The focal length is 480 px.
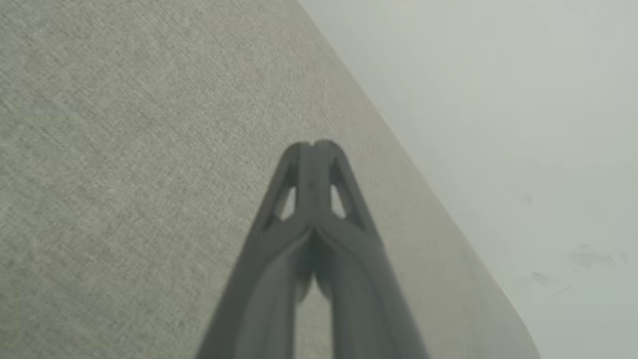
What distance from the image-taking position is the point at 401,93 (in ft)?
2.258

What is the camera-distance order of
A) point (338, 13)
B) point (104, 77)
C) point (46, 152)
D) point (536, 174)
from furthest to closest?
1. point (536, 174)
2. point (338, 13)
3. point (104, 77)
4. point (46, 152)

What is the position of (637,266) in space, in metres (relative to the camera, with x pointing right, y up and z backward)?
(0.576, -0.158, -0.857)

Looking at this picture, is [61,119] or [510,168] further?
[510,168]

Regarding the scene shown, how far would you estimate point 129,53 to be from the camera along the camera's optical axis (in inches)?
8.54

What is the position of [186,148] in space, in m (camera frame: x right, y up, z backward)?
(-0.063, 0.015, -0.228)

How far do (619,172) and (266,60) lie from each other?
2.154 ft

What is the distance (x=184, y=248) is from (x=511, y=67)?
567 millimetres

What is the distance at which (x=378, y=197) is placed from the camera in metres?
0.384

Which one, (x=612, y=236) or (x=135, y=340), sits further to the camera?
(x=612, y=236)

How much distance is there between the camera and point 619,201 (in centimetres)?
76.5

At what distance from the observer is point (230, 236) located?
23.5 centimetres

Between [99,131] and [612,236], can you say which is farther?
[612,236]

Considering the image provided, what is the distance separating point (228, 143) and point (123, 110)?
2.42 inches

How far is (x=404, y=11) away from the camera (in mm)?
605

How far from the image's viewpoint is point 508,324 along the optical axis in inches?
22.67

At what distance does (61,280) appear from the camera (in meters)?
0.167

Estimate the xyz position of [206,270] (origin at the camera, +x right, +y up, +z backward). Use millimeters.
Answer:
(-49, -39, -218)

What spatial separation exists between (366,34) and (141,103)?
1.555ft

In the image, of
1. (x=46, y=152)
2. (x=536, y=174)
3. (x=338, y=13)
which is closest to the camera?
(x=46, y=152)

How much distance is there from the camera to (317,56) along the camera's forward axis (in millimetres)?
394

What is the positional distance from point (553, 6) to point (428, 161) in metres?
0.297

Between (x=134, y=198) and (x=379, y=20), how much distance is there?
0.500 m
